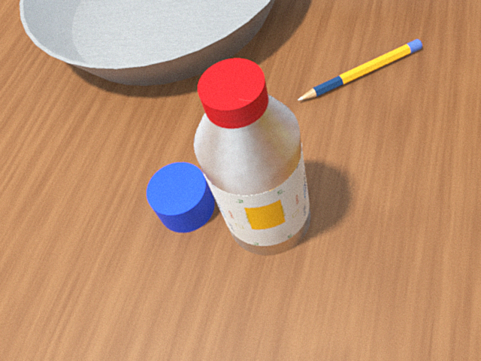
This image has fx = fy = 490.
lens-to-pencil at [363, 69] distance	36cm.
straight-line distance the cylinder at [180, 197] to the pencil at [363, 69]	17cm.
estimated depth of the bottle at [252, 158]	23cm.
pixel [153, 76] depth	38cm.
